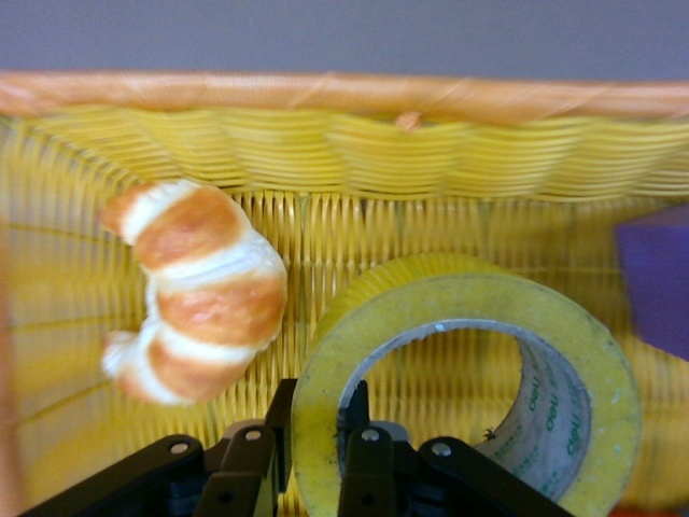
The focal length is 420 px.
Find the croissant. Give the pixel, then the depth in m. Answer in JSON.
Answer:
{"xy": [198, 285], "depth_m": 0.162}

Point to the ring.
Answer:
(462, 302)

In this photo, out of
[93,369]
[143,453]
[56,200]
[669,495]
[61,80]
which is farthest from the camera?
[669,495]

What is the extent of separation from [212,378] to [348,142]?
111 millimetres

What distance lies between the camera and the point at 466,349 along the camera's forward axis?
0.214 meters

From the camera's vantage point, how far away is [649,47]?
7.69 inches

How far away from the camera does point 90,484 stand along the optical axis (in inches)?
3.84

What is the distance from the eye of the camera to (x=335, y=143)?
16.4cm

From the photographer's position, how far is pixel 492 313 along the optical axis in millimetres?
124

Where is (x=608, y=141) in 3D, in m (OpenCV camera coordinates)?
(0.098, -0.046, 0.155)

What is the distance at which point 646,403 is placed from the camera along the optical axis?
0.214m

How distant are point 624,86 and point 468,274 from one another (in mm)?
83

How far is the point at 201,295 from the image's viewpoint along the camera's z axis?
162 millimetres

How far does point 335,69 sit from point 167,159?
3.46 inches

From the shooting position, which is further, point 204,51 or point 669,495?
point 669,495

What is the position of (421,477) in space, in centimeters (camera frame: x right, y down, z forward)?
(1.9, 5.5, 10.7)

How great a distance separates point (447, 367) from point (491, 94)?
13.5 cm

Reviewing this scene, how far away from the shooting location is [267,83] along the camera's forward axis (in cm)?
13.9
